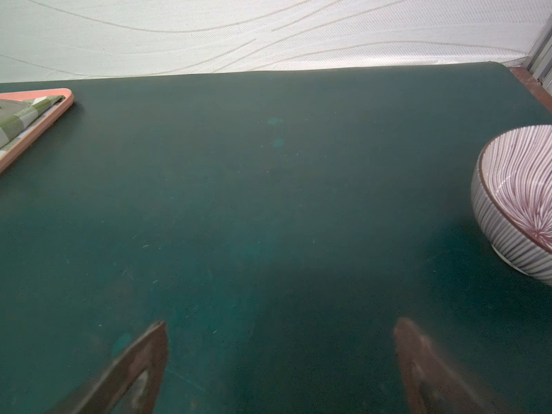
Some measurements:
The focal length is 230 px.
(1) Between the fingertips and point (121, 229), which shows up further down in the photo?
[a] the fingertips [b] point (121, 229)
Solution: a
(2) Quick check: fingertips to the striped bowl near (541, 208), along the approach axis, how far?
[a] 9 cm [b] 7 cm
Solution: a
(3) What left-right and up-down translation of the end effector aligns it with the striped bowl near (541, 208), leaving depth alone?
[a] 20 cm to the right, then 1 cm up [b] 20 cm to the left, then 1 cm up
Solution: a
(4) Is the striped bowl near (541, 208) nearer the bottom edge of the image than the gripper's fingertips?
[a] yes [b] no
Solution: b
